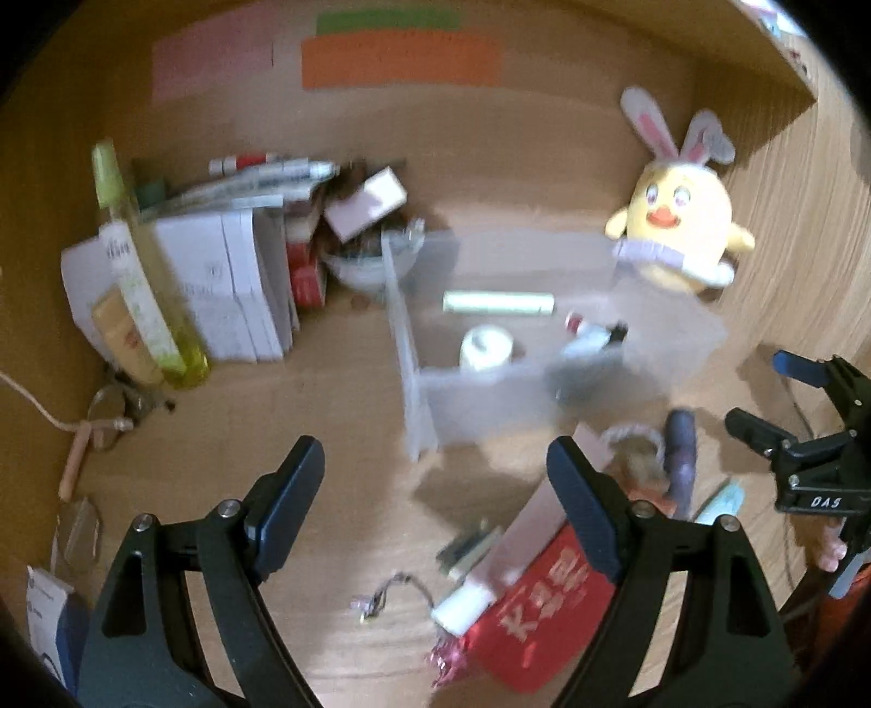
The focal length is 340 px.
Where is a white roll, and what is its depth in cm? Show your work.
Pixel: (486, 347)
Endpoints: (460, 348), (513, 348)
Size in the image = 513 - 460 = 53 px
True size ≈ 3.9 cm
Distance = focal length * true size / size in the image = 340 * 3.9 / 53 = 25.0 cm
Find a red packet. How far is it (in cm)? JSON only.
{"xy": [544, 615], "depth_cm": 12.6}
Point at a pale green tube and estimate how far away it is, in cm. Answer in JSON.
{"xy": [498, 303], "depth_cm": 30.7}
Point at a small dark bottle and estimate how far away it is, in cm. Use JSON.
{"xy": [593, 338], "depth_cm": 25.9}
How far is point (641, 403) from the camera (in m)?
0.238
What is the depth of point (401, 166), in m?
0.326
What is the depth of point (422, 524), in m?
0.175
